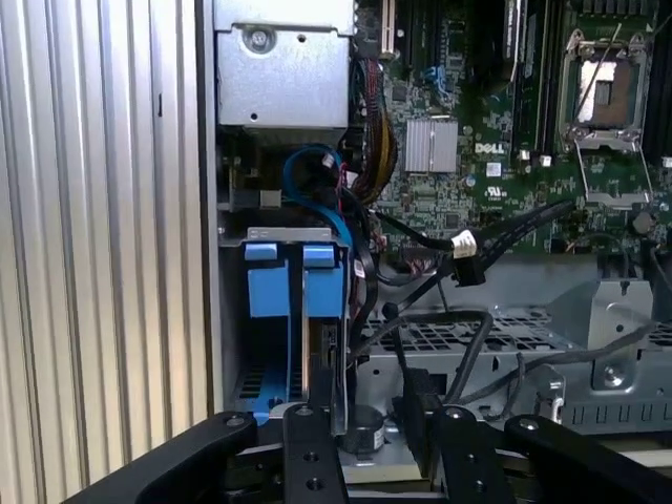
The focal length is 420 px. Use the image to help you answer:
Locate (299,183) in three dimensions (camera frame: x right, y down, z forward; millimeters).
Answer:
(-26, -52, 294)

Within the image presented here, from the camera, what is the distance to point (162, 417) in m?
0.39

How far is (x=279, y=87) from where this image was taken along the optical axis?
19.8 centimetres

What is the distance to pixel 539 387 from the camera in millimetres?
263

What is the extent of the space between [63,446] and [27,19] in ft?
1.22

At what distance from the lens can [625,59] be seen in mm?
355

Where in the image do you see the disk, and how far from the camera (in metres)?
(307, 352), 0.234 metres

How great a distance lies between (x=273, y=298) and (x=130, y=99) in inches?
9.55

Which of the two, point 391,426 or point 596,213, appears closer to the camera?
point 391,426

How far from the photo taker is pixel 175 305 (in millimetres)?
376

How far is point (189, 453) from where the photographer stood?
3.63 inches

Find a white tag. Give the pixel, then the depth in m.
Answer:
(463,243), 0.244 m

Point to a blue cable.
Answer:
(289, 174)

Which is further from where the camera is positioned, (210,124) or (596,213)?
(596,213)

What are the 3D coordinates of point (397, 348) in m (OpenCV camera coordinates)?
(0.043, 0.064, 0.291)

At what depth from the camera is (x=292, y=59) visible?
19.7 cm

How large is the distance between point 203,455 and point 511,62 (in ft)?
0.97

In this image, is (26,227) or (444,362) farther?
(26,227)

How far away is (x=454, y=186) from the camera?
14.16 inches

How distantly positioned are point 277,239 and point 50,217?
0.26 meters
